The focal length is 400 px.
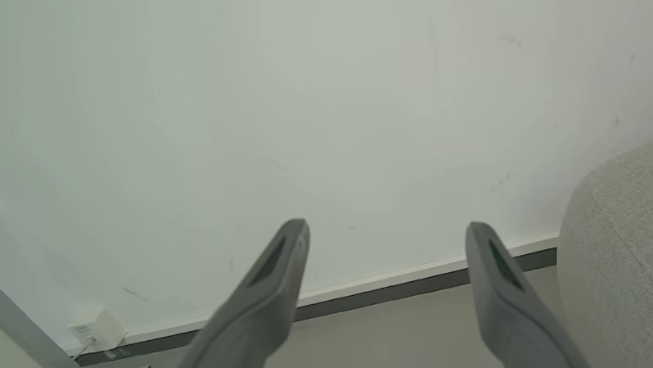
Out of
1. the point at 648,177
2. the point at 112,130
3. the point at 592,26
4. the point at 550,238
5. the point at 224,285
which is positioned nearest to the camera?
the point at 648,177

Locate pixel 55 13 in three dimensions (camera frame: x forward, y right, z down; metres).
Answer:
(0.688, -0.417, -0.263)

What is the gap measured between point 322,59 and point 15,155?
63.3 centimetres

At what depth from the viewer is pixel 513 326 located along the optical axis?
7.1cm

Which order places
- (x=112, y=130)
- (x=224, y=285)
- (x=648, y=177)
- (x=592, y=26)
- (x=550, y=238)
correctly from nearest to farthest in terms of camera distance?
(x=648, y=177)
(x=592, y=26)
(x=550, y=238)
(x=112, y=130)
(x=224, y=285)

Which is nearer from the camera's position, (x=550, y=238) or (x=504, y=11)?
(x=504, y=11)

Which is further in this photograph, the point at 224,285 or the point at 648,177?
the point at 224,285

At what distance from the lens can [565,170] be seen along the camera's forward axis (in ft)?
2.060

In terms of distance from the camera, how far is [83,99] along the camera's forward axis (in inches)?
29.63

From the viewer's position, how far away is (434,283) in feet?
2.593

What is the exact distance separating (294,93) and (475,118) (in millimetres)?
293

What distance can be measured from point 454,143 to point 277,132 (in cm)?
30.0

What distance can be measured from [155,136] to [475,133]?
1.825 ft

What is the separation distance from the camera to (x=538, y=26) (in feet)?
1.773

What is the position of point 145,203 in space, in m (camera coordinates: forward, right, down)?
(0.836, -0.349, 0.040)

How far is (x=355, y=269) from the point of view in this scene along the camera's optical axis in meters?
0.817

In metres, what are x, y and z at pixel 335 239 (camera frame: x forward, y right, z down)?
(0.791, 0.018, 0.110)

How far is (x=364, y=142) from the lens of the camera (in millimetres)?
681

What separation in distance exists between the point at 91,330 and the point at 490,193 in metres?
0.947

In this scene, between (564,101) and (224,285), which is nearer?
(564,101)

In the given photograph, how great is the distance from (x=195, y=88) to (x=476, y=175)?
0.490 meters

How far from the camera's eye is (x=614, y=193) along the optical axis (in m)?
0.338

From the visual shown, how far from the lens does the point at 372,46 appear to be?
607mm
